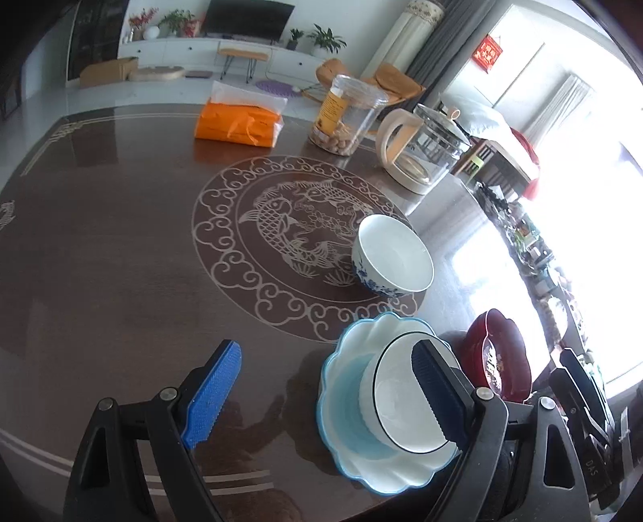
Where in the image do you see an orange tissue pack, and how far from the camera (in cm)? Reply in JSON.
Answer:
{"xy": [237, 125], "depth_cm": 33.9}

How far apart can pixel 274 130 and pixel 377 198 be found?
226mm

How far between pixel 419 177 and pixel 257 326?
1.586ft

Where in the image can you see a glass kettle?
[426, 149]

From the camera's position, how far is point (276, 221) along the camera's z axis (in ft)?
1.023

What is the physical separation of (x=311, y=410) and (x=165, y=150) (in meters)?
0.418

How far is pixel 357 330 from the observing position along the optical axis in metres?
0.220

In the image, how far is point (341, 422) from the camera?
0.203 metres

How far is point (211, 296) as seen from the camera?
228mm

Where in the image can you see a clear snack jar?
[346, 117]

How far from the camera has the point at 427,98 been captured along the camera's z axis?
6.308ft

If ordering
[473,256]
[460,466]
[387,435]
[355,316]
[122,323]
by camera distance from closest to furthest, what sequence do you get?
[460,466] → [387,435] → [122,323] → [355,316] → [473,256]

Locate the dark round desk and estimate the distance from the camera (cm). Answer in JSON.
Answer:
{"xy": [121, 261], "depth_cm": 19.7}

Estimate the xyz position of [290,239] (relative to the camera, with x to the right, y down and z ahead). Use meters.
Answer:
(-0.044, -0.046, 0.306)

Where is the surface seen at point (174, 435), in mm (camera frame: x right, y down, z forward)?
(-43, 46, 50)

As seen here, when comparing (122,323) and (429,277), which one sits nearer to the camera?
(122,323)

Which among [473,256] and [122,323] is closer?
[122,323]

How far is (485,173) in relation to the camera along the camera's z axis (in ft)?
8.986

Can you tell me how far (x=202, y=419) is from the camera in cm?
6.8

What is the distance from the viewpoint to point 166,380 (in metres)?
0.169

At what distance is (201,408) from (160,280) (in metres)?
0.191
